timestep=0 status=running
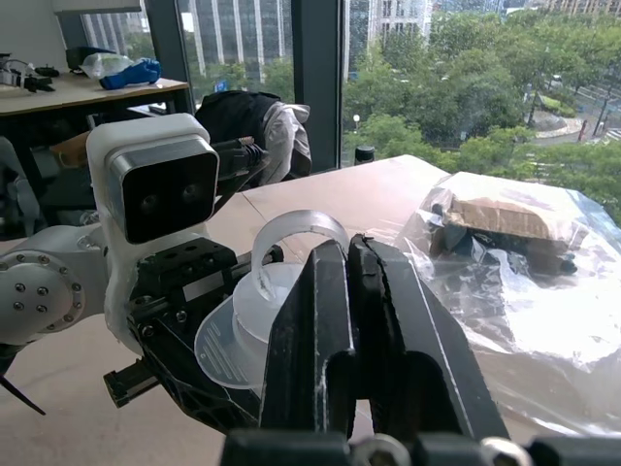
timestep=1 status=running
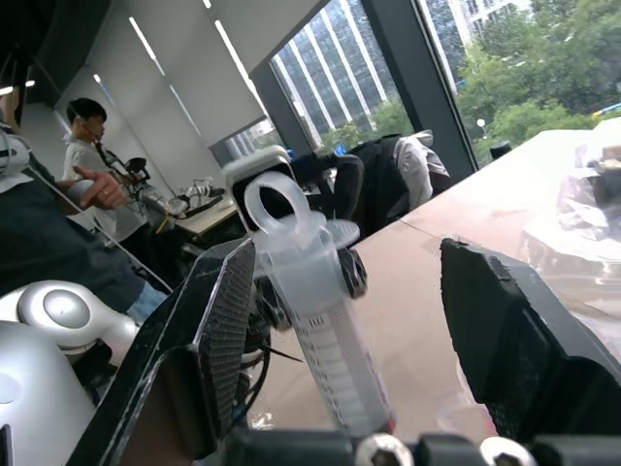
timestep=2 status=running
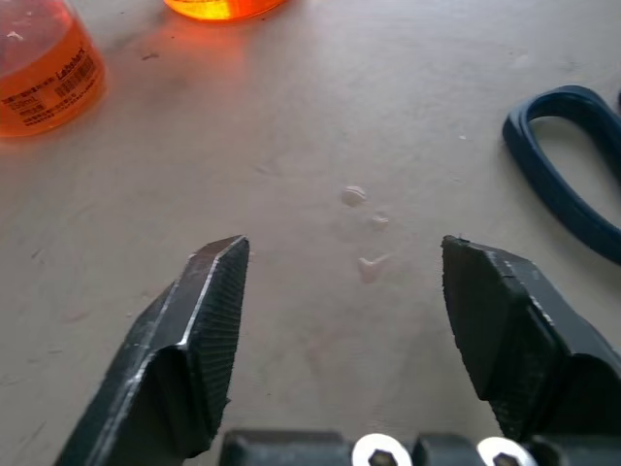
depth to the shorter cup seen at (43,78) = 155mm
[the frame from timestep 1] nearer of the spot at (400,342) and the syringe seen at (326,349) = the syringe seen at (326,349)
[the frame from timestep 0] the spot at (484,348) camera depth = 324mm
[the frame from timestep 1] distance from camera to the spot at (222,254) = 82mm
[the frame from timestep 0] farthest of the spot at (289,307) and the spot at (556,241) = the spot at (556,241)
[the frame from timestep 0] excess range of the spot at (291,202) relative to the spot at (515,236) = 233mm
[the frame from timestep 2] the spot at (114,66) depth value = 193mm
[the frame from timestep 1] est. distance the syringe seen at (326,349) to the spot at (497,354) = 163mm
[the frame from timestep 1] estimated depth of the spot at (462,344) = 87mm
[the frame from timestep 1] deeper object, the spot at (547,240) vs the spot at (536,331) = the spot at (547,240)
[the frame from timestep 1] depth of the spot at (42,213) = 899mm
